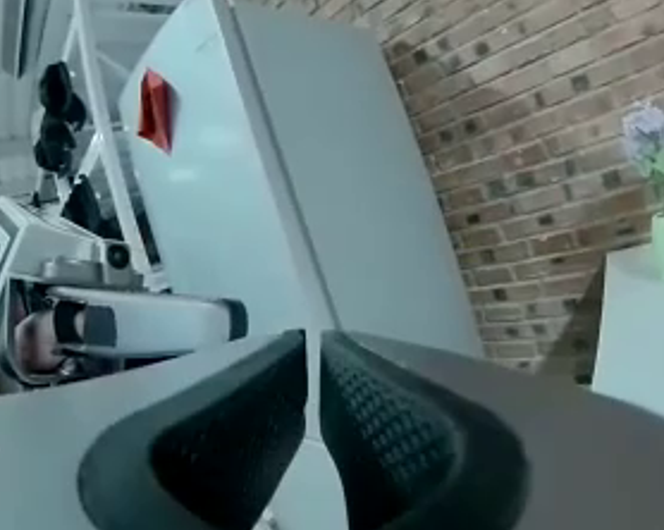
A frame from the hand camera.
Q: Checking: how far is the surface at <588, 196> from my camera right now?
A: It's roughly 31.6 inches from the lens.
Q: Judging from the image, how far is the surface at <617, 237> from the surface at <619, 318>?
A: Close to 13.3 inches.
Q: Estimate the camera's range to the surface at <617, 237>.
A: It's about 31.4 inches away.
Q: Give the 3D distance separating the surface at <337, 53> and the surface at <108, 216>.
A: Straight line: 34.6 inches.
